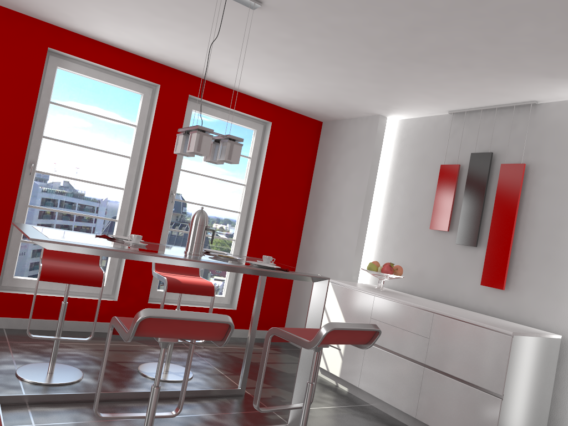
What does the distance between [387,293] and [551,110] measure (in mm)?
1935

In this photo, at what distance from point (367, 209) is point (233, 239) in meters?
1.50

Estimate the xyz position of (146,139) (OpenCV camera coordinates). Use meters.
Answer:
(-1.34, -0.72, 4.79)

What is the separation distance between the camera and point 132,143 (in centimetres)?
474

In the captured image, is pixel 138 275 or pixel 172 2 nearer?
pixel 172 2

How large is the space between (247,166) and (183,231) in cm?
101

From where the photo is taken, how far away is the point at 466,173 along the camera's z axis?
433 cm

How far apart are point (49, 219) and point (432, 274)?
137 inches

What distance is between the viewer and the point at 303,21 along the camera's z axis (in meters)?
3.21

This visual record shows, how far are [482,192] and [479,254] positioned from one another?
52cm

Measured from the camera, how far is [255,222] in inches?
214

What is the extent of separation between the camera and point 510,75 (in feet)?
11.3

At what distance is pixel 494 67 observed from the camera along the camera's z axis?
337 centimetres

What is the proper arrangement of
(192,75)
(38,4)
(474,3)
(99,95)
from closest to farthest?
1. (474,3)
2. (38,4)
3. (99,95)
4. (192,75)

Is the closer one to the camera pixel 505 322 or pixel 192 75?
pixel 505 322

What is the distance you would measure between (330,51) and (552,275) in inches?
90.5

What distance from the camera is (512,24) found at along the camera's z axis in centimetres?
275

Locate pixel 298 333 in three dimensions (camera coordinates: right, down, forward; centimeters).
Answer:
(7, 60, 247)

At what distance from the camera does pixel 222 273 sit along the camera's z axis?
17.7 feet

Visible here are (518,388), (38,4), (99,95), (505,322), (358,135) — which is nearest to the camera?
(518,388)

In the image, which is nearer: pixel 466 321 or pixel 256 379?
pixel 466 321

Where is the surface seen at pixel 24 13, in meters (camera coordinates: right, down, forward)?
(-2.14, -1.64, 4.05)

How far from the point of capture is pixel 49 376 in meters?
3.23
